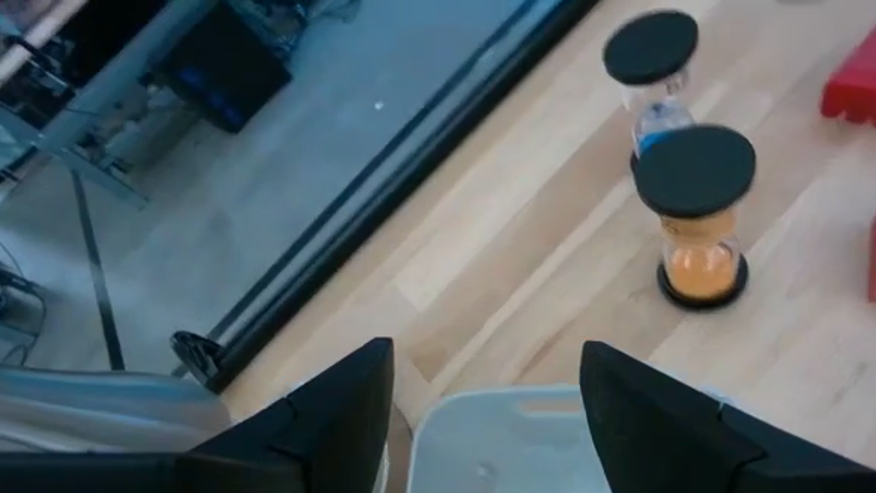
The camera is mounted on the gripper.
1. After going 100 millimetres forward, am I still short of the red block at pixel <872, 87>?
Yes.
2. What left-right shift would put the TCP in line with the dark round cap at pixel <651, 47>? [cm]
It's 9.8 centimetres to the right.
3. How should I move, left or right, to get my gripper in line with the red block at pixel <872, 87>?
Hmm, right.
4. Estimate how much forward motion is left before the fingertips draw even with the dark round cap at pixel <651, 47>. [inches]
Close to 7.0 inches.
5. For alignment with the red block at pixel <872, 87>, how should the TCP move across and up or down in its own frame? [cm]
Move the gripper 22.1 centimetres to the right and 6.2 centimetres up.
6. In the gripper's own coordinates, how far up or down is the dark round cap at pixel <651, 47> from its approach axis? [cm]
You'd move 8.1 centimetres up.
